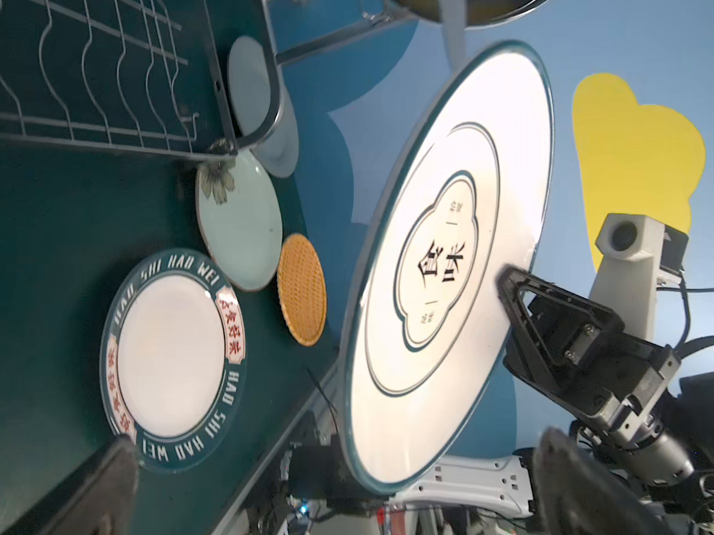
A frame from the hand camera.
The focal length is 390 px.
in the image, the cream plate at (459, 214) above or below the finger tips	above
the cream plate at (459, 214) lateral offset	63 mm right
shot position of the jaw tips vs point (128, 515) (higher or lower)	higher
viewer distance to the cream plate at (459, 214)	203 mm
